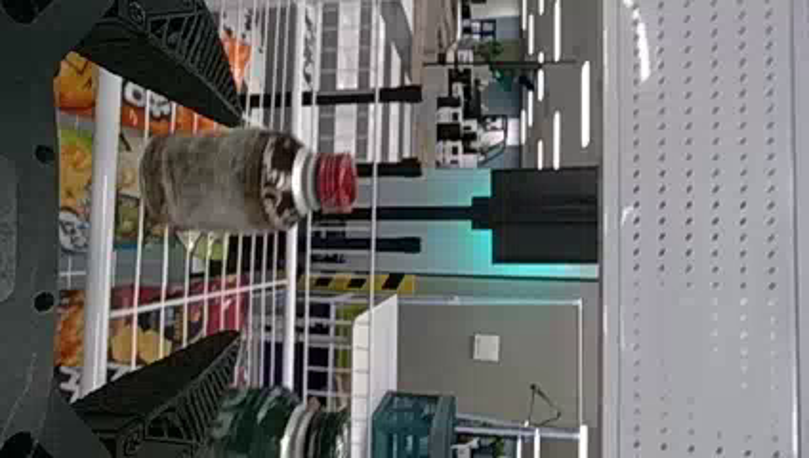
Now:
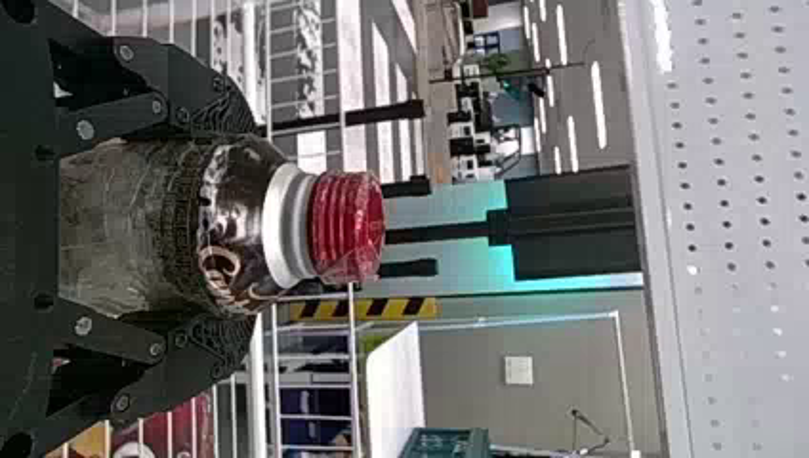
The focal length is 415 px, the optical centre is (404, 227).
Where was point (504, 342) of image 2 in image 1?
[476, 320]
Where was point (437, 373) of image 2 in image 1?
[411, 345]
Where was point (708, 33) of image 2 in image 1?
[666, 75]
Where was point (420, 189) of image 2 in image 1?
[411, 172]
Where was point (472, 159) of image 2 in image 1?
[457, 145]
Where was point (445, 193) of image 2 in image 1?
[432, 177]
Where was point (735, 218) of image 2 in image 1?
[669, 216]
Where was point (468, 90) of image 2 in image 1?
[460, 76]
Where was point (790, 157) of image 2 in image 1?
[712, 175]
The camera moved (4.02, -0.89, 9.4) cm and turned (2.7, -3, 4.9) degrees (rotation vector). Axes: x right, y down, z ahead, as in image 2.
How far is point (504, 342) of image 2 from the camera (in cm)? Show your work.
Match in image 1: (476, 320)
Lens distortion: small
Without the rotation = (476, 320) rotated by (-2.7, 3, -4.9) degrees = (508, 334)
Disparity in y = 334 - 342 = -8 px, too small to triangulate
Estimated depth ~ 192.9 cm
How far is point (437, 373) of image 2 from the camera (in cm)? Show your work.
Match in image 1: (411, 345)
Lens distortion: small
Without the rotation = (411, 345) rotated by (-2.7, 3, -4.9) degrees = (444, 365)
Disparity in y = 365 - 373 = -8 px, too small to triangulate
Estimated depth ~ 199.6 cm
